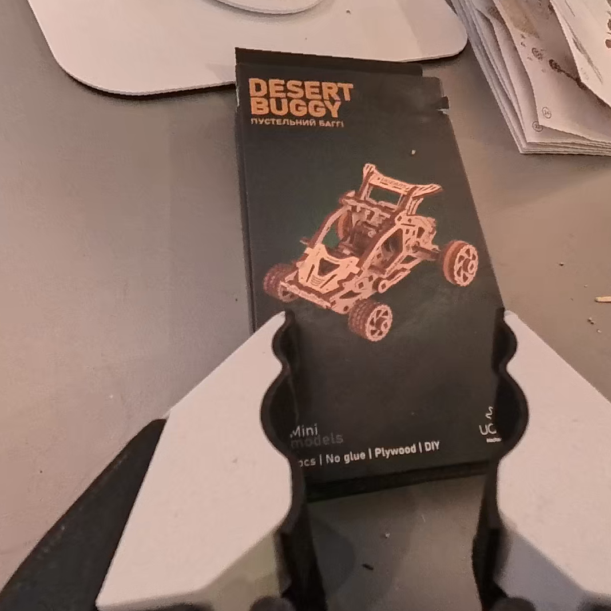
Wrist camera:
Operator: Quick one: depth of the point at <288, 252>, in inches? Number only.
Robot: 6.7
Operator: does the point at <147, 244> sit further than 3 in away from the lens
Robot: Yes
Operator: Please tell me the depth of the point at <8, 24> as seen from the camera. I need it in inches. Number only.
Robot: 10.1
